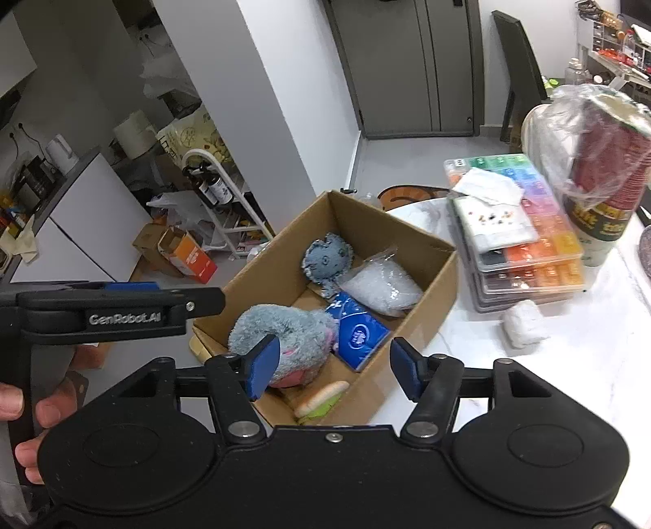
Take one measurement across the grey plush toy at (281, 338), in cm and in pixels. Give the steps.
True size ≈ 7.5 cm
Endpoints: (277, 388), (285, 306)
Size in the image = √((285 - 277)² + (388 - 306)²) = 82 px
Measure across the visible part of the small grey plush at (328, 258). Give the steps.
True size ≈ 6.3 cm
Endpoints: (314, 283), (341, 237)
Size in the image = √((341 - 314)² + (283 - 237)²) = 53 px
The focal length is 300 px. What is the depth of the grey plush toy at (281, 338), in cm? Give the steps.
Distance from the camera = focal length · true size / size in the image = 300 · 7.5 / 82 = 27.4 cm
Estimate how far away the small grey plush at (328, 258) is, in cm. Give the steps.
Distance from the camera = focal length · true size / size in the image = 300 · 6.3 / 53 = 35.7 cm
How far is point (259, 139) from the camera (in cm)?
90.7
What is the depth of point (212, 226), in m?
1.332
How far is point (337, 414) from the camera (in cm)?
19.7
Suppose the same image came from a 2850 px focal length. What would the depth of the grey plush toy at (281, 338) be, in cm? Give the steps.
Distance from the camera = focal length · true size / size in the image = 2850 · 7.5 / 82 = 260.7 cm
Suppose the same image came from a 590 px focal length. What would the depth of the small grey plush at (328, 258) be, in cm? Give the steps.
Distance from the camera = focal length · true size / size in the image = 590 · 6.3 / 53 = 70.1 cm
